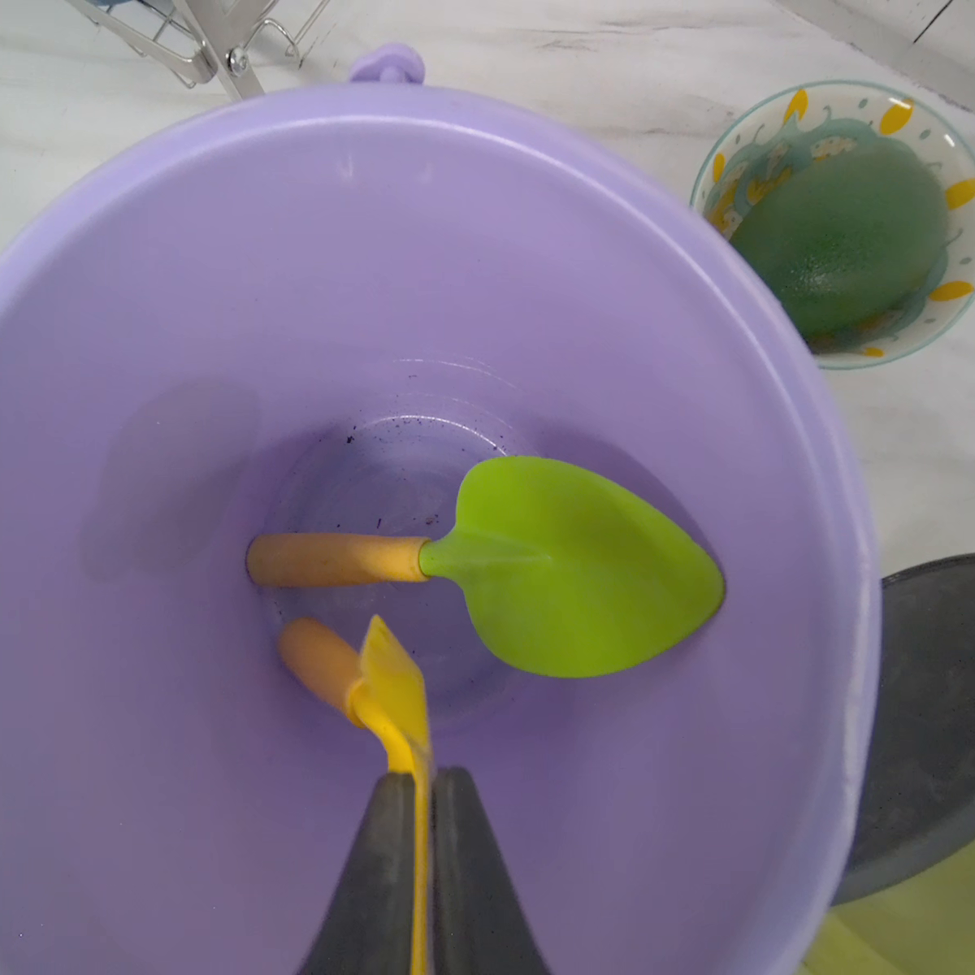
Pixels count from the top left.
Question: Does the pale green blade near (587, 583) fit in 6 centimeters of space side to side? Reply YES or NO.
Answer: NO

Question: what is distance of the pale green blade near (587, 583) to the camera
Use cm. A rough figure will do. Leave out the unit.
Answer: 17

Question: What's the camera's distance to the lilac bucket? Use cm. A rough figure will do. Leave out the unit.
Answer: 17

